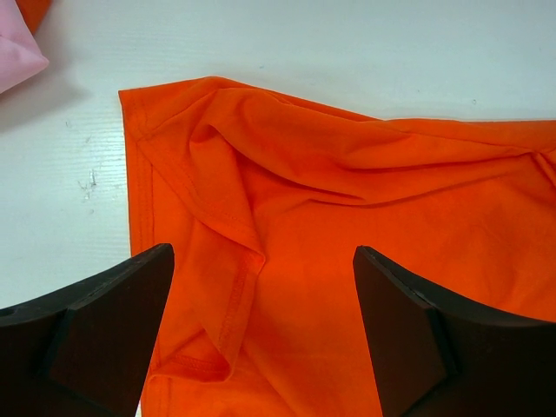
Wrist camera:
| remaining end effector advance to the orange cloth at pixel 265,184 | 11.1 cm |
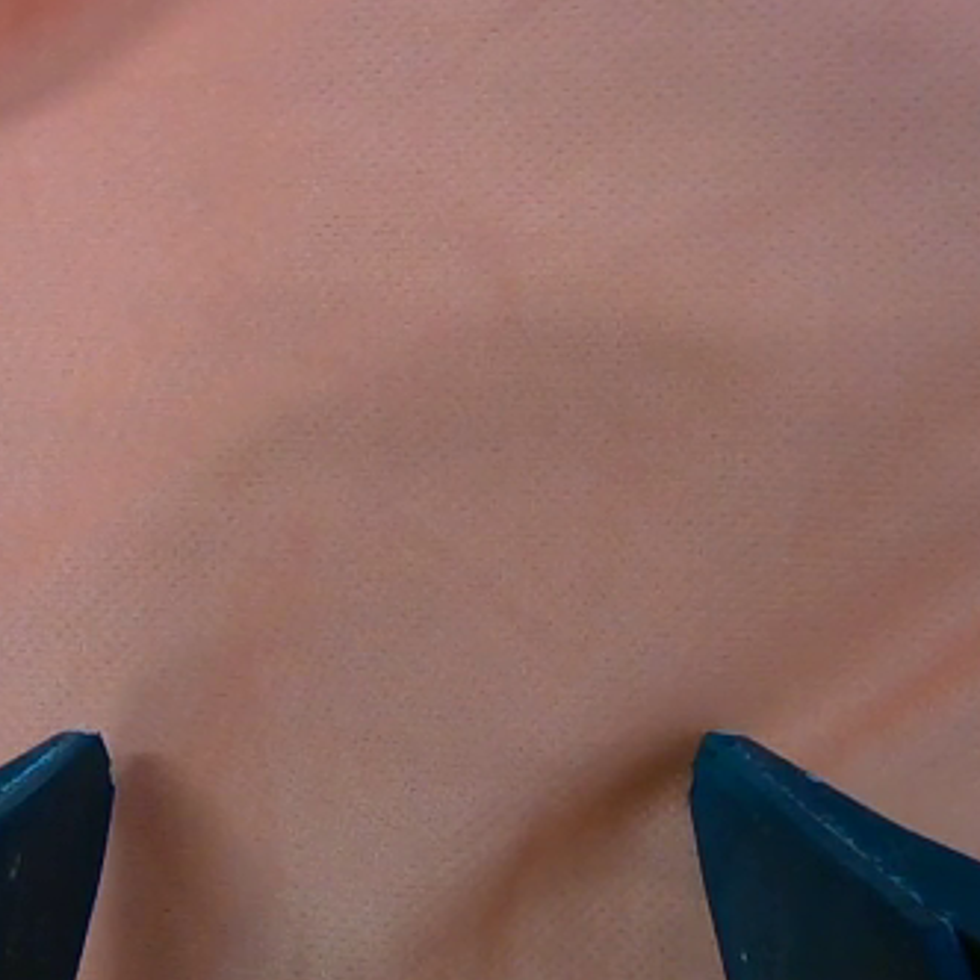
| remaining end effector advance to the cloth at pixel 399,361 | 4.8 cm |
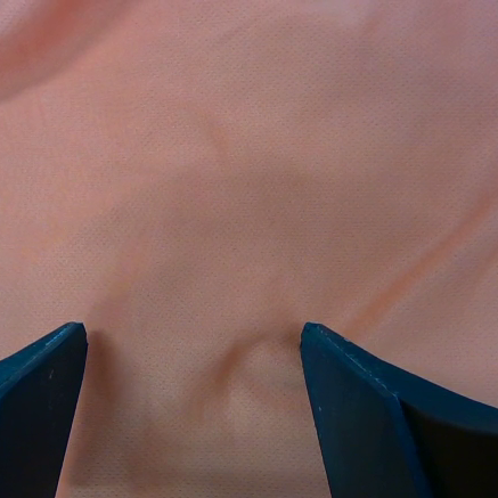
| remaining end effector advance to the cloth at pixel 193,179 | 4.9 cm |
